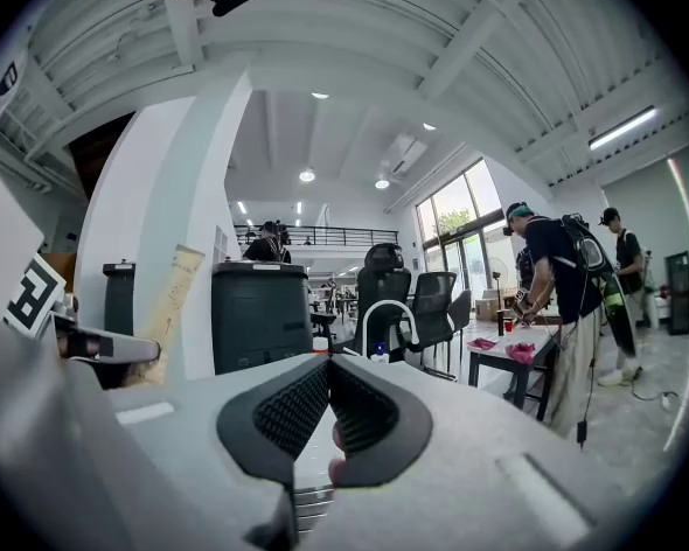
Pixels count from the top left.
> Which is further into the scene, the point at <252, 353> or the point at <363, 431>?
point at <252, 353>
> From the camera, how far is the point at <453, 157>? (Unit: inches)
147.6
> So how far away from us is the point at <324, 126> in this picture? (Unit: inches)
144.6
